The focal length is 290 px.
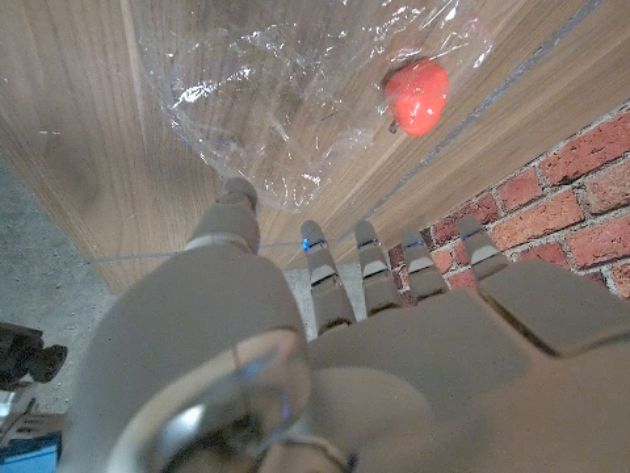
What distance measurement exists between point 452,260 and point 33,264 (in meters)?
0.938

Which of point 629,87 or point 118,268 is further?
point 118,268

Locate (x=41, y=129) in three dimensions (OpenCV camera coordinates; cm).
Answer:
(-22.1, -8.0, 27.1)

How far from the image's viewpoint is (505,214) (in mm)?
574

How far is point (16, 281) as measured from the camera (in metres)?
0.677

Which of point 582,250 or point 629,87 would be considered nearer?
point 629,87

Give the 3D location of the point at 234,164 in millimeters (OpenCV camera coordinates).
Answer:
(-92, -77, 361)

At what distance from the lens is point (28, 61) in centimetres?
21.9

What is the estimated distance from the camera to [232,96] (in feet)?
0.889

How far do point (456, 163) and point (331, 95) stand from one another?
0.929 ft

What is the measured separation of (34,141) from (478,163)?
0.561 metres

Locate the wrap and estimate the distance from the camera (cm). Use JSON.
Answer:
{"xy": [290, 91], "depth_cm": 27.5}

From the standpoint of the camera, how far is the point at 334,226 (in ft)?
2.046

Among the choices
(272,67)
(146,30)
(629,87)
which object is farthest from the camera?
(629,87)

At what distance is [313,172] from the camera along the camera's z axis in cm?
41.1

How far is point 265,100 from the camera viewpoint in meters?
0.281

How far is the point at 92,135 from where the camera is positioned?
28.6 cm

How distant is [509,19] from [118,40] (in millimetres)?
306
